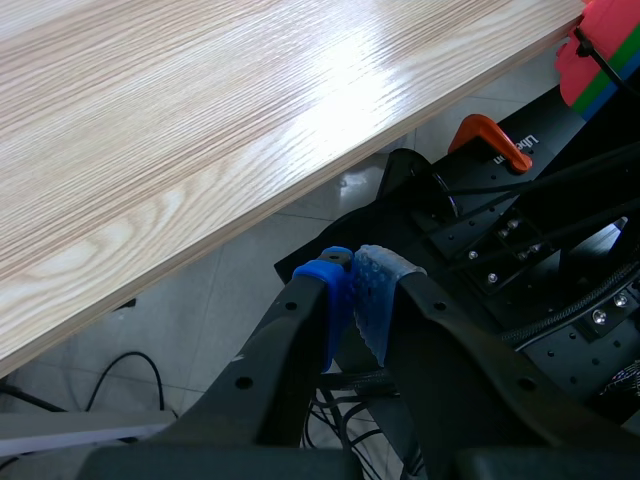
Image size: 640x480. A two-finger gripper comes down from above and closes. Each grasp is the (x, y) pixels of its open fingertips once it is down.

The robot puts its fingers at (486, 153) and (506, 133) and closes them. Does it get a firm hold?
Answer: Yes

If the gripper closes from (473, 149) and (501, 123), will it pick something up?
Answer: Yes

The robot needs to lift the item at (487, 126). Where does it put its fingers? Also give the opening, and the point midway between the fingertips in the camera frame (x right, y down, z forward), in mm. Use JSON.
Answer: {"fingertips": [[481, 155], [506, 127]], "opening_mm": 54, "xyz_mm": [210, -132, 481]}

